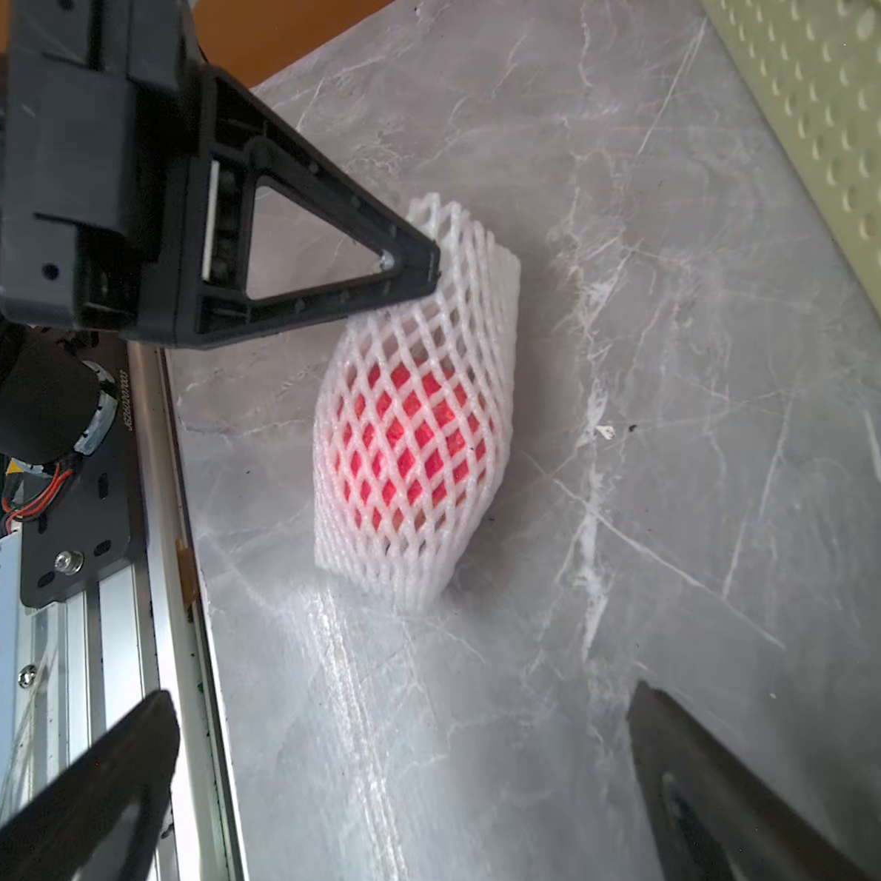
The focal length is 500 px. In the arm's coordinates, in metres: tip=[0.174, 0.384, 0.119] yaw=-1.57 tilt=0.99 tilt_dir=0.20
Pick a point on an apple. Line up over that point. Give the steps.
Apple: pixel (409, 431)
Spot straight below the gripper: (488, 721)
Offset right in the image ≈ -0.011 m
Offset up in the image ≈ 0.079 m
Image right, in the arm's axes = (cos(yaw), sin(yaw)) = (cos(-1.57), sin(-1.57)) = (0.001, -1.000)
Image up, in the arm's axes = (-sin(yaw), cos(yaw)) = (1.000, 0.001)
Move = offset right * image right + offset up * image up = -0.011 * (0.001, -1.000) + 0.079 * (1.000, 0.001) = (0.079, 0.011) m
Goal = tip + move = (0.174, 0.384) + (0.079, 0.011) = (0.253, 0.395) m
Length of the move = sqrt(0.079^2 + 0.011^2) = 0.080 m
Lined up already (within 0.02 m)? 0.080 >= 0.02, so no
